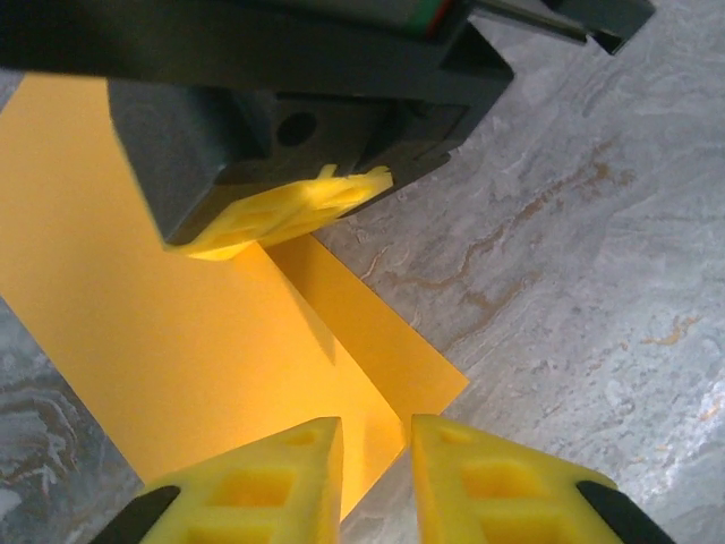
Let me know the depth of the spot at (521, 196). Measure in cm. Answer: ~13 cm.
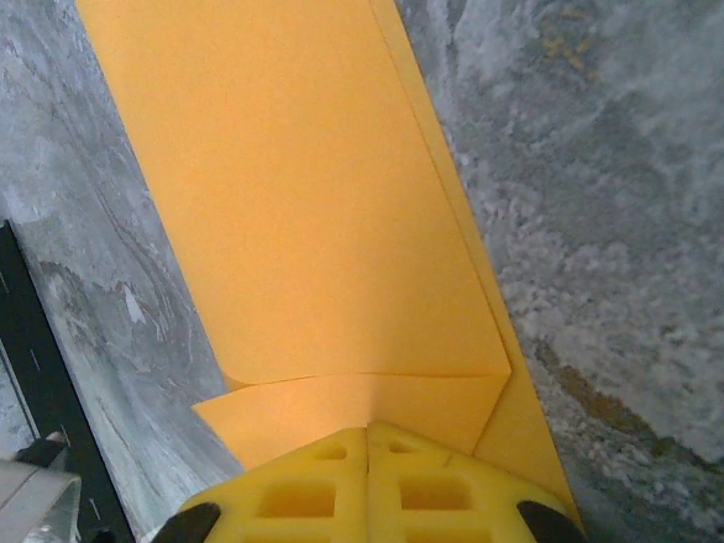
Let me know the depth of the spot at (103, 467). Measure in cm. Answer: ~48 cm.
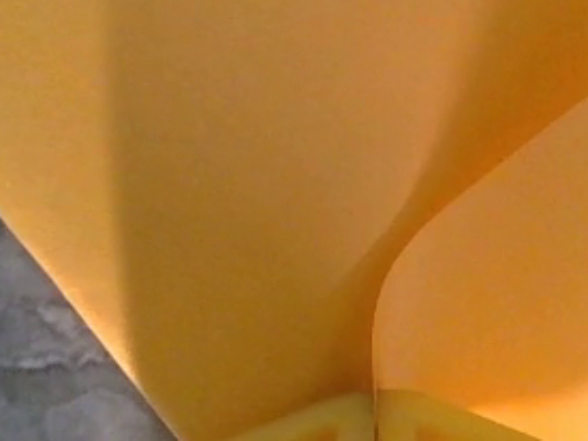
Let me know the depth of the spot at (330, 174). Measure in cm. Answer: ~9 cm.
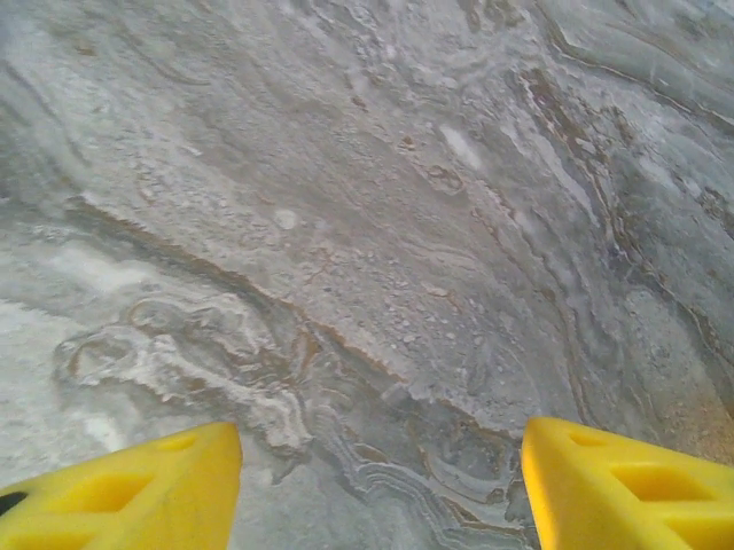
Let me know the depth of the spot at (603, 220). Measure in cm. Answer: ~28 cm.
